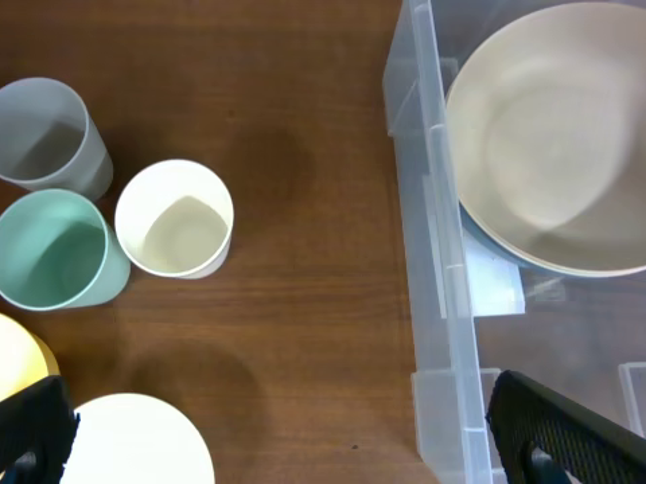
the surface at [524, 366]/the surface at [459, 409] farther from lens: The surface at [524, 366]
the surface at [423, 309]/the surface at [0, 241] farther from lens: The surface at [423, 309]
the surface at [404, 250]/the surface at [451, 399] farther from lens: The surface at [404, 250]
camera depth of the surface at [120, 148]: 36.9 centimetres
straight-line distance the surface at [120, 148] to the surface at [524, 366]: 38.5 centimetres
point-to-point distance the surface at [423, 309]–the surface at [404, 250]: 5.3 centimetres
